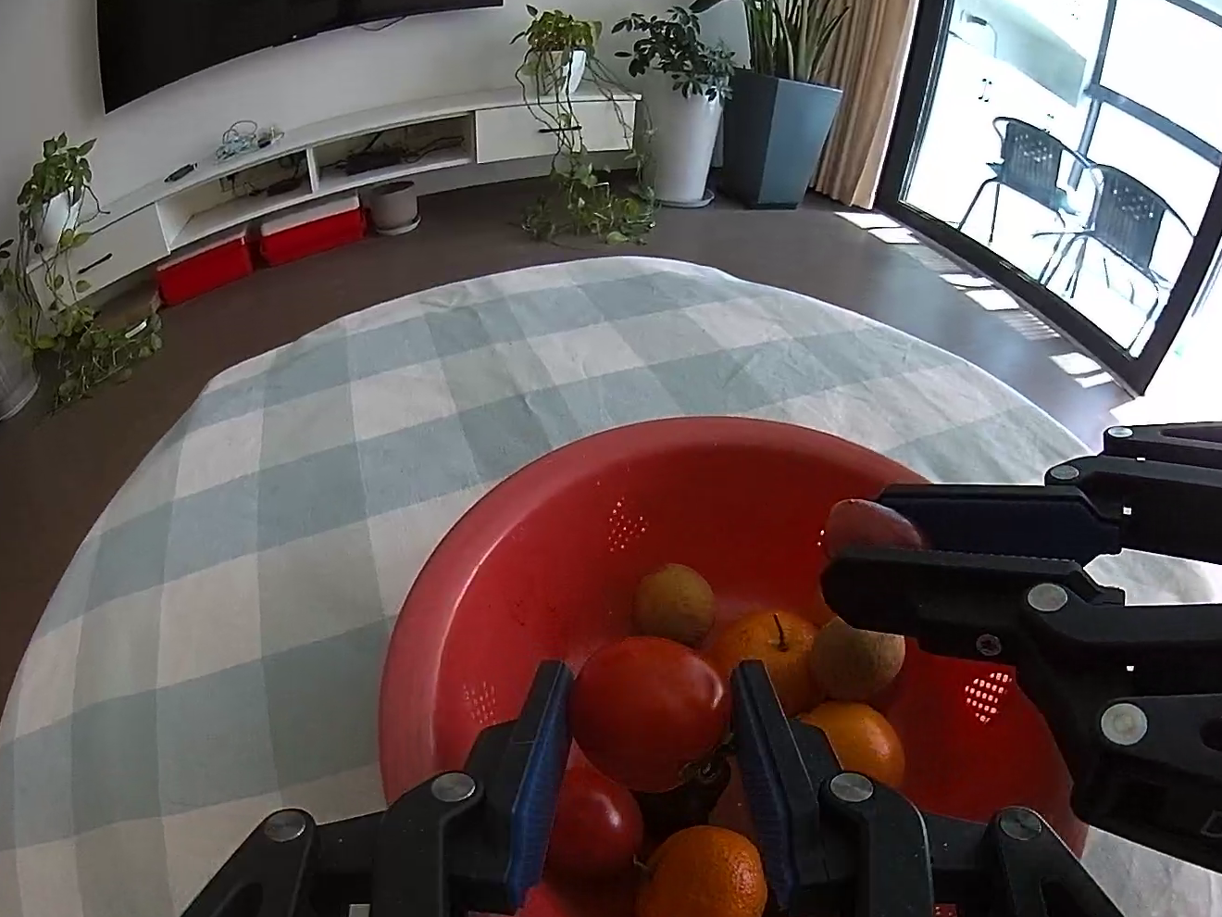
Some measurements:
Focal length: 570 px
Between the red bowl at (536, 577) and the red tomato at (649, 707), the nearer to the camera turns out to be the red tomato.
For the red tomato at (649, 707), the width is 2.9 cm.
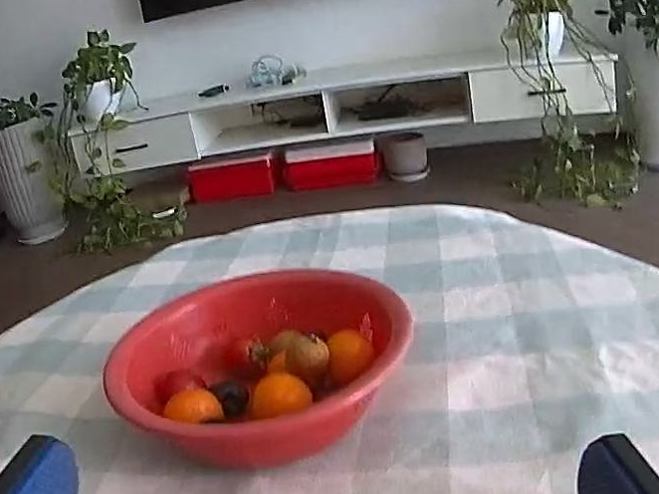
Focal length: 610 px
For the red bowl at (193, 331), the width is 17.8 cm.
